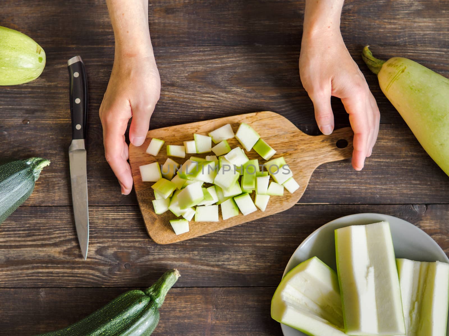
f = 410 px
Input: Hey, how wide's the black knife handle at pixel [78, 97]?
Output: Close to 0.7 in.
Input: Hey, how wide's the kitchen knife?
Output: Close to 0.7 in.
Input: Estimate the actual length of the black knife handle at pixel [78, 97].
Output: Roughly 3.8 in.
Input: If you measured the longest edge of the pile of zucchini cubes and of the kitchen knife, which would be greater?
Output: I think the kitchen knife.
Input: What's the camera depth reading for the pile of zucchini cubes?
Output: Close to 18.2 in.
